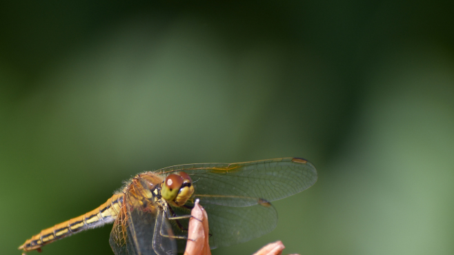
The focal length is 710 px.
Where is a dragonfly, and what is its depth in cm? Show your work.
Position in the image: (174, 201)
Endpoints: (23, 254), (316, 176)
Size in pixels = sqrt((316 - 23)^2 + (254 - 176)^2) = 303 px
Actual size ≈ 5.1 cm
Depth = focal length * actual size / size in pixels = 710 * 5.1 / 303 = 12.0 cm
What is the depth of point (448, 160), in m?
0.16
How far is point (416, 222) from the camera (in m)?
0.15
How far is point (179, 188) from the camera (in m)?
0.11
